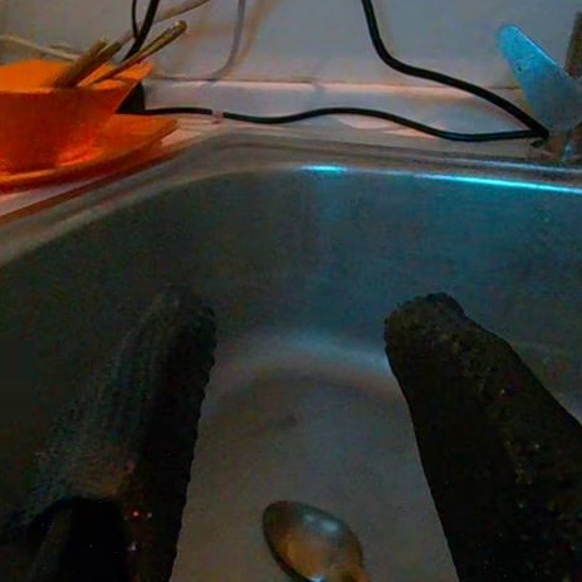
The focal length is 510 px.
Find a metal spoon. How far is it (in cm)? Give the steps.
Pixel: (311, 541)
Endpoints: (265, 541), (358, 541)
Size in the image = 358 - 265 = 93 px
True size: about 5.4 cm
Depth = focal length * true size / size in the image = 510 * 5.4 / 93 = 29.6 cm
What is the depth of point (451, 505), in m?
0.079
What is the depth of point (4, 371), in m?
0.241
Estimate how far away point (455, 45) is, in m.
0.368
